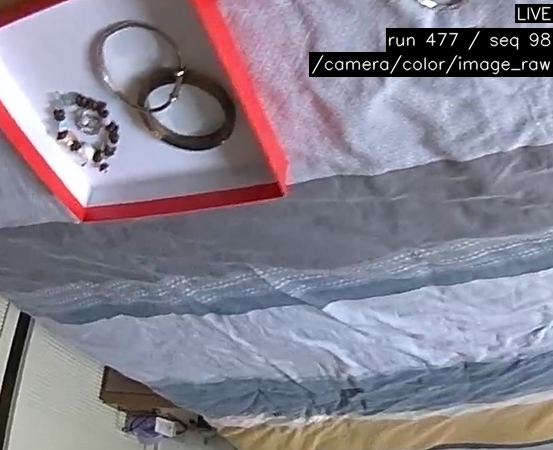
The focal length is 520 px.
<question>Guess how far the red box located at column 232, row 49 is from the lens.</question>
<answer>32.0 cm</answer>
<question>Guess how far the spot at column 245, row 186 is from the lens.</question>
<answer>41.9 cm</answer>
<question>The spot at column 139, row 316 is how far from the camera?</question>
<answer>77.1 cm</answer>
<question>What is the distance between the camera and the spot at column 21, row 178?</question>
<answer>47.7 cm</answer>
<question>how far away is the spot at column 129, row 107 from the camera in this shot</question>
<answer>39.1 cm</answer>
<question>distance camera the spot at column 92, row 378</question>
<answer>181.0 cm</answer>
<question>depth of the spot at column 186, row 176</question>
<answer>44.2 cm</answer>
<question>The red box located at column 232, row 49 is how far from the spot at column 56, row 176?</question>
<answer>21.4 cm</answer>
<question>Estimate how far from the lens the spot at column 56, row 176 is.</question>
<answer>43.2 cm</answer>
